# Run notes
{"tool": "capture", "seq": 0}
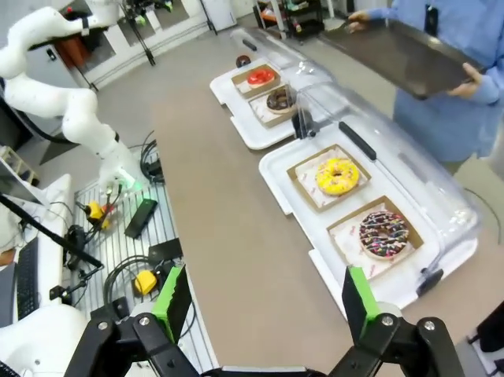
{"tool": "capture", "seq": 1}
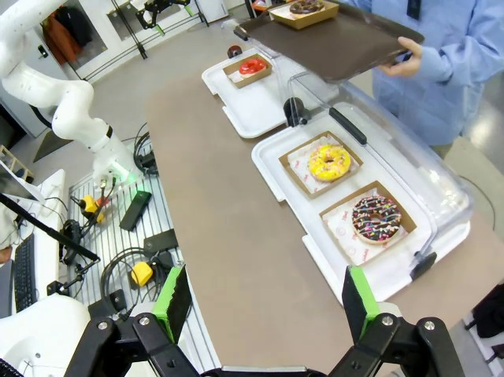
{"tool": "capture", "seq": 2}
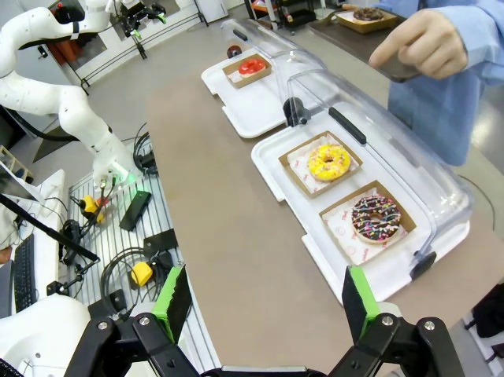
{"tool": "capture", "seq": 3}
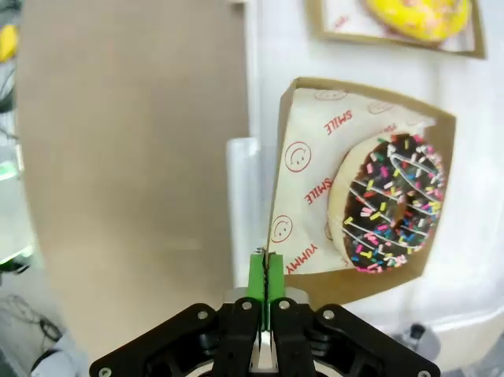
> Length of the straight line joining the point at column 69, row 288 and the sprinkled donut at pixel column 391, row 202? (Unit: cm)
Around 34.0 cm
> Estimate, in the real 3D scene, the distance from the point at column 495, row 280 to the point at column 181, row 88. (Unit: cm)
Around 37.2 cm
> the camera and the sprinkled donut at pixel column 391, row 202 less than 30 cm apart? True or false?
True
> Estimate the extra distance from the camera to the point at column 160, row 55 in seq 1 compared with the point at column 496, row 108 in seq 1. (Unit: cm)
Around 174.4 cm
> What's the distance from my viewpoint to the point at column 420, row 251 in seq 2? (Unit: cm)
Around 39.7 cm
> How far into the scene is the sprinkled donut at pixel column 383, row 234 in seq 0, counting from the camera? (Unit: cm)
Around 48.0 cm
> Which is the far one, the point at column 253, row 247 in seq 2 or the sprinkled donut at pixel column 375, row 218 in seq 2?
The point at column 253, row 247 in seq 2
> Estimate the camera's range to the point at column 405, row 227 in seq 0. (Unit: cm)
Around 47.7 cm
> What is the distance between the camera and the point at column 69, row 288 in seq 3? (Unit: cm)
Around 27.3 cm
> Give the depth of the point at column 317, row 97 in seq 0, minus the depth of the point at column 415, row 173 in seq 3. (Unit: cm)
35.1 cm
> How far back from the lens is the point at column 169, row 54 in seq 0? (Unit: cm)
Around 362.0 cm
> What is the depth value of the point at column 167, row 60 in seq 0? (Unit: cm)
Around 348.1 cm
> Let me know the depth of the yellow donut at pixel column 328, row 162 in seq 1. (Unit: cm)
Around 61.0 cm
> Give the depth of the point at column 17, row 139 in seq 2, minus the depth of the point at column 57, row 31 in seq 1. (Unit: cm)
102.6 cm
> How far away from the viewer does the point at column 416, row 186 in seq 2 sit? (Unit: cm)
Around 36.0 cm
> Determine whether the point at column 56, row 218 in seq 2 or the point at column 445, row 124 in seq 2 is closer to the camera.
The point at column 445, row 124 in seq 2
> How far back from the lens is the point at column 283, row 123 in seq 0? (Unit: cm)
Around 77.2 cm
